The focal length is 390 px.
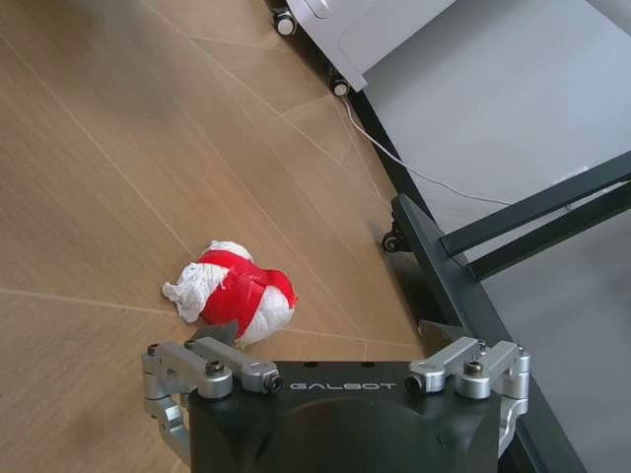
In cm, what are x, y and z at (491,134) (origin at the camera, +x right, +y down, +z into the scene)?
(51.3, -29.8, 108.7)

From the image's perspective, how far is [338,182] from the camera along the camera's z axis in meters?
0.741

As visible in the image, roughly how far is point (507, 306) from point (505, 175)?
352 mm

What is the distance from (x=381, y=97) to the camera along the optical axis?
4.406 ft

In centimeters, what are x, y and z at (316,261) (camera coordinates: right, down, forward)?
(0.8, 2.8, 48.3)

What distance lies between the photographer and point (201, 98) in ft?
1.501

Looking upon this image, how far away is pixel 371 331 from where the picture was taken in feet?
1.660

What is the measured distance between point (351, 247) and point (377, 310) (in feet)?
0.356

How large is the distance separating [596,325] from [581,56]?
0.698 meters

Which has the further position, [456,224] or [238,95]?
[456,224]

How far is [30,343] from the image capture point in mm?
182

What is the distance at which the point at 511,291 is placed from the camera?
954mm

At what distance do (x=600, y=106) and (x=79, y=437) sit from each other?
1.207m

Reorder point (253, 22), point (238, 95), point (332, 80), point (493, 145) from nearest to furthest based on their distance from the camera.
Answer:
point (238, 95) < point (253, 22) < point (493, 145) < point (332, 80)

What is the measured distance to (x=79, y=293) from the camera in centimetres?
21.5

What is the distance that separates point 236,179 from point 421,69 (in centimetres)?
109.0

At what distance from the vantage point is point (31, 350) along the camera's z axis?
181 millimetres

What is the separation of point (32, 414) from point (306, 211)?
0.406m

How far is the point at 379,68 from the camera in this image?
4.530 feet

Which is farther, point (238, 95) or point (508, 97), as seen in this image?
point (508, 97)

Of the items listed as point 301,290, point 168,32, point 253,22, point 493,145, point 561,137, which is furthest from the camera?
point 493,145

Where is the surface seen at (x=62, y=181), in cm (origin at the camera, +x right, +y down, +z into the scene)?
(-15.7, -3.7, 24.3)

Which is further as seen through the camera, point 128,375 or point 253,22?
point 253,22
